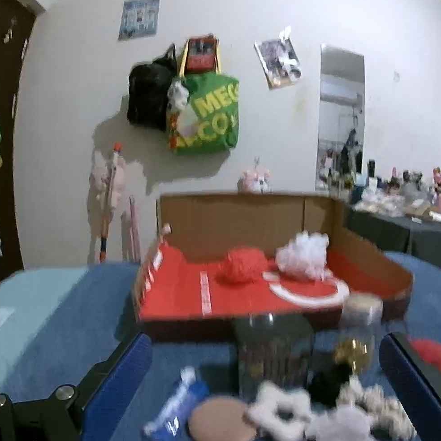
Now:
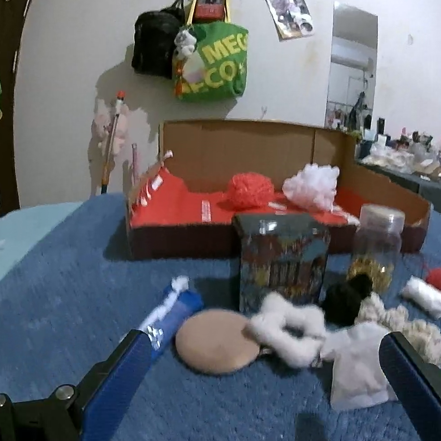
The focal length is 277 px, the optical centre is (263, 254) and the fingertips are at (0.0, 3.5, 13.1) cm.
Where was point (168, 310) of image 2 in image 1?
[180, 402]
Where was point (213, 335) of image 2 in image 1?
[219, 421]
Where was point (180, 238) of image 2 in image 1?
[184, 328]
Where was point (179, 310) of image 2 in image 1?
[189, 401]
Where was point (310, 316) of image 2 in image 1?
[298, 400]
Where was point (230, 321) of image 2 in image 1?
[231, 408]
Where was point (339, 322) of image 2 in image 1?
[323, 402]
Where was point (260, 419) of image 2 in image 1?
out of view
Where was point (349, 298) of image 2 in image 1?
[331, 385]
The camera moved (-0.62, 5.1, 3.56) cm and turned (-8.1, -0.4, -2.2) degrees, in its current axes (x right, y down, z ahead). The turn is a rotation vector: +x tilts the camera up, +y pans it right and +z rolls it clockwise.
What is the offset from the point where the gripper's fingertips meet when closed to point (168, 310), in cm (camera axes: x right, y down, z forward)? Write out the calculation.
In image 1: (180, 402)
Lens distortion: too large to triangulate
Depth ≈ 17.7 cm
Right of the camera ≈ -6.4 cm
Down from the camera ≈ 3.7 cm
From the fingertips = (right, down, depth) − fingertips = (-6.4, 3.7, 17.7) − (0.0, 3.5, 13.1) = (-6.4, 0.2, 4.6) cm
Between the fingers? no
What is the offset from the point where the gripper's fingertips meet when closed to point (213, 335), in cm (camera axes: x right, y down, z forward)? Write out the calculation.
In image 1: (219, 421)
Lens distortion: too large to triangulate
Depth ≈ 16.5 cm
Right of the camera ≈ -3.1 cm
Down from the camera ≈ 5.0 cm
From the fingertips = (right, down, depth) − fingertips = (-3.1, 5.0, 16.5) − (0.0, 3.5, 13.1) = (-3.1, 1.5, 3.4) cm
Between the fingers? no
